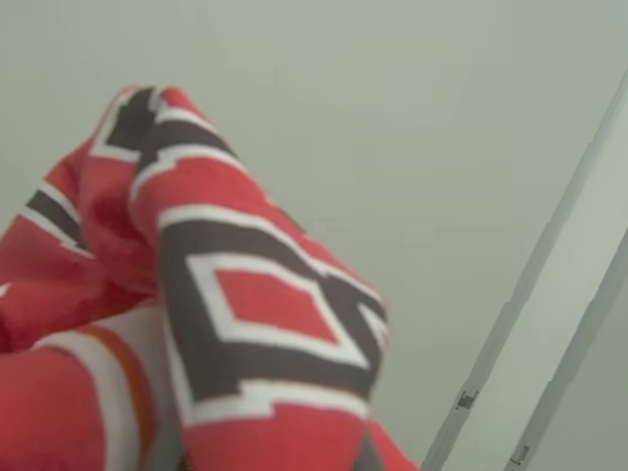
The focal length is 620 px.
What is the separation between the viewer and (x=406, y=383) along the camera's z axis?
3.367 feet

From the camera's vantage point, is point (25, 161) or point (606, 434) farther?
point (606, 434)

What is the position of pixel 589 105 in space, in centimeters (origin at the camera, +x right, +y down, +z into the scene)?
(47.6, -22.6, 109.9)

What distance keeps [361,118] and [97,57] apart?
1.108ft

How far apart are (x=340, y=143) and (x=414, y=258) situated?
253 millimetres

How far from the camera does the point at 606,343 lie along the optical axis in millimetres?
1059

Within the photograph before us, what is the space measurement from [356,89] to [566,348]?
66.3 centimetres

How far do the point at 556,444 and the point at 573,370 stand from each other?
13.2 centimetres

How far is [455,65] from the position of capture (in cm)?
83.8

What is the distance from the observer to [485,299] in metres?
1.10

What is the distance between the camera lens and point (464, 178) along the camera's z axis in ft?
3.07

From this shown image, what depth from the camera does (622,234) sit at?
109.4 centimetres

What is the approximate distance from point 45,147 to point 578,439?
95.8 cm

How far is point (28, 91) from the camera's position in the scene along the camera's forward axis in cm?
50.9

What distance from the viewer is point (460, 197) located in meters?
0.95

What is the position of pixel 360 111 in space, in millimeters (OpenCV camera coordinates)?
(55, -151, 757)

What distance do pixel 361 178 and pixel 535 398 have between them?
1.982ft

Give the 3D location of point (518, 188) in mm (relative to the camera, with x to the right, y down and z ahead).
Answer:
(338, -78, 1043)

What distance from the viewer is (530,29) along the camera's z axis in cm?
91.9
